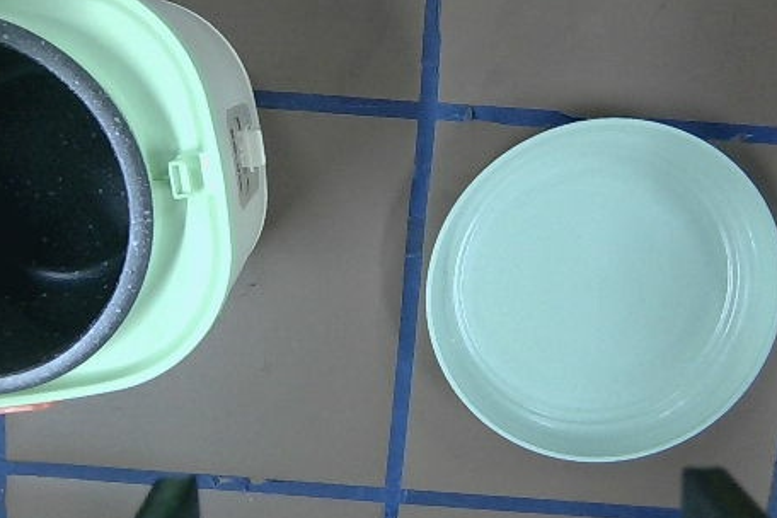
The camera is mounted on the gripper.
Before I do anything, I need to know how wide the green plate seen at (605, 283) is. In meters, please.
About 0.203 m
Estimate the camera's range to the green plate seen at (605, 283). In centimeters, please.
About 45.9 cm
